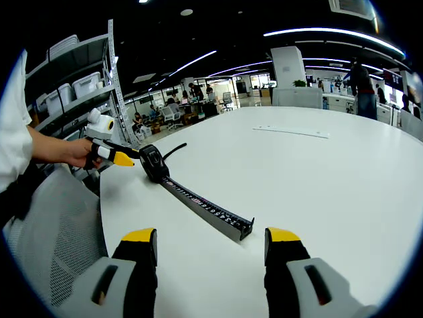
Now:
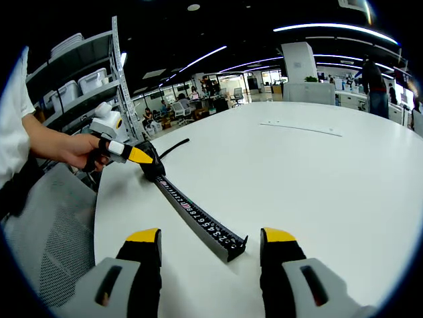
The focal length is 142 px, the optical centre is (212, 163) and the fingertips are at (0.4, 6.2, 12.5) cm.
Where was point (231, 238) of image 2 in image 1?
[240, 221]
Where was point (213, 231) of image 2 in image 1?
[225, 218]
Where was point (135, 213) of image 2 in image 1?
[145, 211]
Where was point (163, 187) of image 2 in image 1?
[170, 187]
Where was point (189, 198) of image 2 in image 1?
[197, 195]
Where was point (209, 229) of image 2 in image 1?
[220, 217]
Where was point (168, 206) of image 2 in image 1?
[177, 203]
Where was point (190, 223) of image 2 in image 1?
[202, 214]
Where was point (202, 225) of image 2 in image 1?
[214, 214]
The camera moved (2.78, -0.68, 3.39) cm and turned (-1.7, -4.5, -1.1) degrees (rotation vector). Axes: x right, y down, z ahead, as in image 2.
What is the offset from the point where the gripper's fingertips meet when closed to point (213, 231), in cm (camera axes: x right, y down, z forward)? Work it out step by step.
Same point in image 1: (225, 218)
Lens distortion: small
Without the rotation = (225, 218) rotated by (1.7, 4.5, 1.1) degrees = (235, 214)
Shift in x = 235 - 213 = 22 px
Pixels from centre = 235 - 212 = 23 px
Depth = (focal length · move right - pixels from centre · move ahead) / shift = (142 · 2.78 - 23 · 3.39) / 22 = (394.76 - 77.97) / 22 = 316.79 / 22 = 14.4 cm
Right of the camera ≈ 0.2 cm
Down from the camera ≈ 7.6 cm
Offset = (right, down, depth) - fingertips = (0.2, 7.6, 14.4) - (0.4, 6.2, 12.5) = (-0.2, 1.4, 1.9) cm
If I closed now, would that point be between the fingertips? no
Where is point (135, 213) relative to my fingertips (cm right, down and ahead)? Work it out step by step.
Same point in image 1: (145, 211)
Lens distortion: too large to triangulate
Depth ≈ 21.4 cm
Right of the camera ≈ -13.7 cm
Down from the camera ≈ 8.9 cm
Offset = (right, down, depth) - fingertips = (-13.7, 8.9, 21.4) - (0.4, 6.2, 12.5) = (-14.1, 2.7, 8.9) cm
If I closed now, would that point be between the fingertips? no
